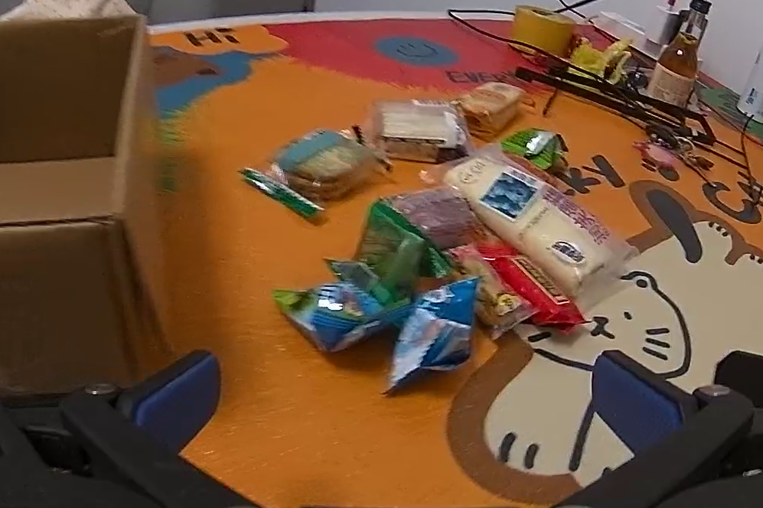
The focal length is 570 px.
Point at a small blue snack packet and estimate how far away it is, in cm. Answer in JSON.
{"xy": [437, 334], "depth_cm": 24.3}
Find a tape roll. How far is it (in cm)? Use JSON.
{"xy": [535, 27], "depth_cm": 67.7}
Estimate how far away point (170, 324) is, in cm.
25.6
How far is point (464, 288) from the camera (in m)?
0.267
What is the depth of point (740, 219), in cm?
45.7
